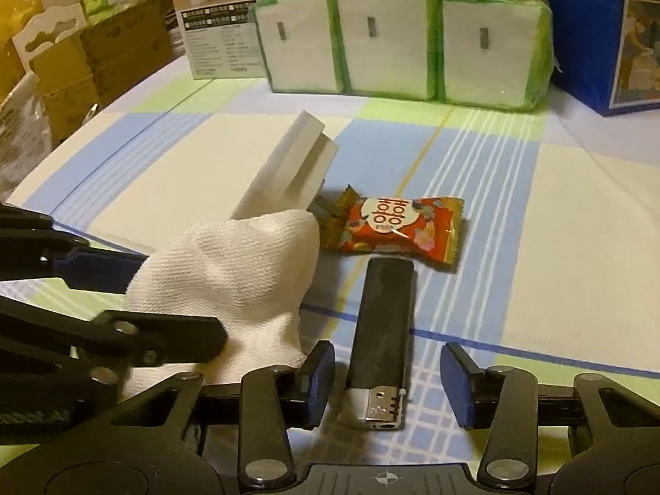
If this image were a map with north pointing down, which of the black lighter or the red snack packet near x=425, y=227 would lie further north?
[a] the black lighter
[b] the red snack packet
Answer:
[a] the black lighter
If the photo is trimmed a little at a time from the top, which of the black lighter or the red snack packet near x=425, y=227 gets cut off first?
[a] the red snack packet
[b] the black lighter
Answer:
[a] the red snack packet
